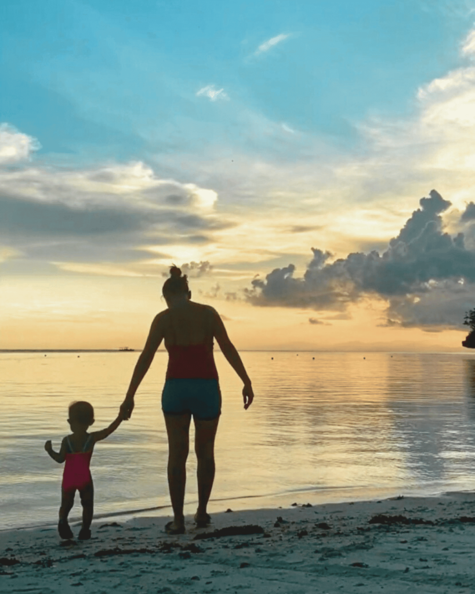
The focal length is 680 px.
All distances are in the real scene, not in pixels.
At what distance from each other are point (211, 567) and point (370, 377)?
4811cm

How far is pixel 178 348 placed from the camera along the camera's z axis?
6422 mm

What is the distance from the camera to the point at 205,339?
21.2 ft

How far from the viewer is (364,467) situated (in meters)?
11.5

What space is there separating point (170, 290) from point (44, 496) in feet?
13.6

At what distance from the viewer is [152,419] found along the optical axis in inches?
779

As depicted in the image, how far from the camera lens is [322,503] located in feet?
28.2

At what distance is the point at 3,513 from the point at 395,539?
16.0 feet

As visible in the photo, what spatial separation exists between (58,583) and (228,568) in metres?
1.14

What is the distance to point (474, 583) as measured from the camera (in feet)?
13.8

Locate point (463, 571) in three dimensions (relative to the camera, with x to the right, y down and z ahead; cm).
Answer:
(148, 181, 446)

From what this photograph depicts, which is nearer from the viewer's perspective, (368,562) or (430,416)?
(368,562)

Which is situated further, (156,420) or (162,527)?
(156,420)

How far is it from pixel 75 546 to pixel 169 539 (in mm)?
819

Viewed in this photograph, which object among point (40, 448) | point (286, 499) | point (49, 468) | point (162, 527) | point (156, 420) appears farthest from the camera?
point (156, 420)

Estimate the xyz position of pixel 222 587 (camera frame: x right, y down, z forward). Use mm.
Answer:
(-94, 1818, 4254)

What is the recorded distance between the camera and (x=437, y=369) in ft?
250

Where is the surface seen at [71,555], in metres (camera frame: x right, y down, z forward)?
(-1.32, 2.04, 5.38)

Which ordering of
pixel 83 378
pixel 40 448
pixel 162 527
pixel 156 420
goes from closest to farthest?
pixel 162 527 < pixel 40 448 < pixel 156 420 < pixel 83 378

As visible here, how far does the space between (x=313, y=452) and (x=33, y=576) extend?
9096mm

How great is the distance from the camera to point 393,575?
4453 mm

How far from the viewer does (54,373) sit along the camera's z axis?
55094 mm

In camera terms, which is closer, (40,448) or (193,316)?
(193,316)
